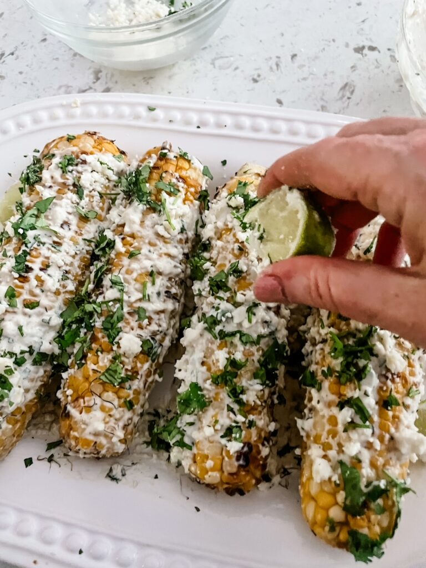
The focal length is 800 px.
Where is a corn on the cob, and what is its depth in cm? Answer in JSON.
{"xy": [228, 350], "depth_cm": 36.9}
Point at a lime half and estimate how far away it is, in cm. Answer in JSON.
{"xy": [290, 226], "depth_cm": 33.8}
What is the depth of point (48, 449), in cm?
38.0
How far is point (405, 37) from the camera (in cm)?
44.3
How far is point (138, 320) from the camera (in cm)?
38.3
